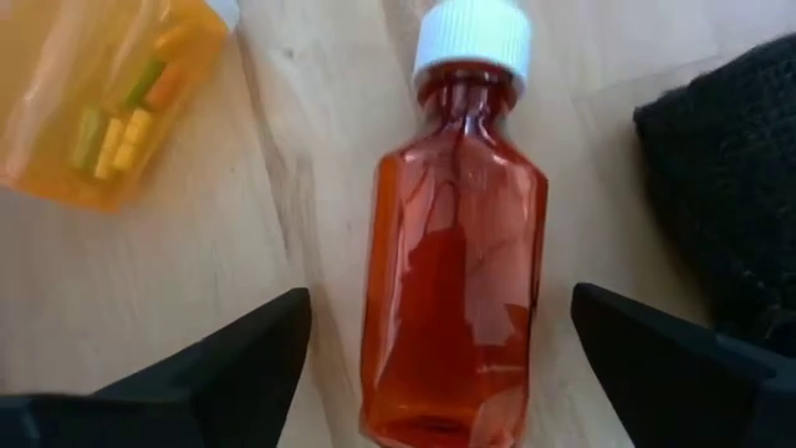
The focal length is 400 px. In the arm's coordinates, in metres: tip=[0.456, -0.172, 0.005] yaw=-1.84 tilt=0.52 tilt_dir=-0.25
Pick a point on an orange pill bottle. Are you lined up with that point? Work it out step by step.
Orange pill bottle: pixel (460, 184)
Going straight down, the gripper lands at: (438, 298)
Error right in the image: about 0.003 m
Error up in the image: about 0.024 m
Image right, in the arm's axes = (cos(yaw), sin(yaw)) = (cos(-1.84), sin(-1.84)) = (-0.266, -0.964)
Image up, in the arm's axes = (-sin(yaw), cos(yaw)) = (0.964, -0.266)
Move = error right * image right + error up * image up = 0.003 * (-0.266, -0.964) + 0.024 * (0.964, -0.266) = (0.022, -0.009) m
New position = tip + move = (0.456, -0.172) + (0.022, -0.009) = (0.478, -0.181) m
Length of the move = sqrt(0.022^2 + (-0.009)^2) = 0.024 m
Lined up (within 0.02 m)? 0.024 >= 0.02, so no
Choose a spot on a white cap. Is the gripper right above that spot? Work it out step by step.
White cap: pixel (474, 30)
Going straight down, the gripper lands at: (438, 298)
Error right in the image: about 0.006 m
Error up in the image: about 0.057 m
Image right, in the arm's axes = (cos(yaw), sin(yaw)) = (cos(-1.84), sin(-1.84)) = (-0.266, -0.964)
Image up, in the arm's axes = (-sin(yaw), cos(yaw)) = (0.964, -0.266)
Move = error right * image right + error up * image up = 0.006 * (-0.266, -0.964) + 0.057 * (0.964, -0.266) = (0.053, -0.021) m
New position = tip + move = (0.456, -0.172) + (0.053, -0.021) = (0.509, -0.193) m
Length of the move = sqrt(0.053^2 + (-0.021)^2) = 0.057 m
Lined up (within 0.02 m)? 0.057 >= 0.02, so no
